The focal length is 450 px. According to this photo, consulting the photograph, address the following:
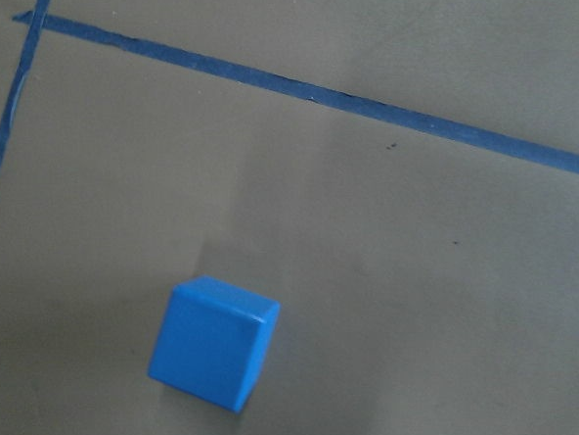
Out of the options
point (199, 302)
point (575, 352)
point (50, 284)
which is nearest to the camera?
point (199, 302)

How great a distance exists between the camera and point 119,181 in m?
0.285

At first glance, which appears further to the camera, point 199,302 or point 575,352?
point 575,352

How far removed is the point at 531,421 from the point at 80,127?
0.319m

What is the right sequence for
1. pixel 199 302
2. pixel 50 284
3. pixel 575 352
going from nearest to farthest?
1. pixel 199 302
2. pixel 575 352
3. pixel 50 284

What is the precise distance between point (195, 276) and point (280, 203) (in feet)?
0.227

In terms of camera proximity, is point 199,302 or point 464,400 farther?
point 464,400

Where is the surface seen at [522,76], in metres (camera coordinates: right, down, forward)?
(0.130, -0.078, 0.254)

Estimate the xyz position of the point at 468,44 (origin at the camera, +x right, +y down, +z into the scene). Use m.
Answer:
(0.102, -0.098, 0.259)

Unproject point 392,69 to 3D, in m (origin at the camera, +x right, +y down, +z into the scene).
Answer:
(0.060, -0.086, 0.264)

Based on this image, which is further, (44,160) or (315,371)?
(44,160)

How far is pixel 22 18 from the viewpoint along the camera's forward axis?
0.974ft

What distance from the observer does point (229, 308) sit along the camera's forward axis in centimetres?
22.3

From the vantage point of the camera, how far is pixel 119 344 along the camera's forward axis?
11.10 inches

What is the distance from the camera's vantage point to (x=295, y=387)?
10.50 inches

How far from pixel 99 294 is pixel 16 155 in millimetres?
108

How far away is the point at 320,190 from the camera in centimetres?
26.8

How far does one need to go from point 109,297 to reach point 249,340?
114 mm

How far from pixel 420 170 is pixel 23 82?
0.259m

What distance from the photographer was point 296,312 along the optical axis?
0.879ft

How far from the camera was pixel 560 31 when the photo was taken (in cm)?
25.2

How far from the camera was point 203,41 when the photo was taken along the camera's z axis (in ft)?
0.918

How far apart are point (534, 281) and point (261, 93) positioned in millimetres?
189
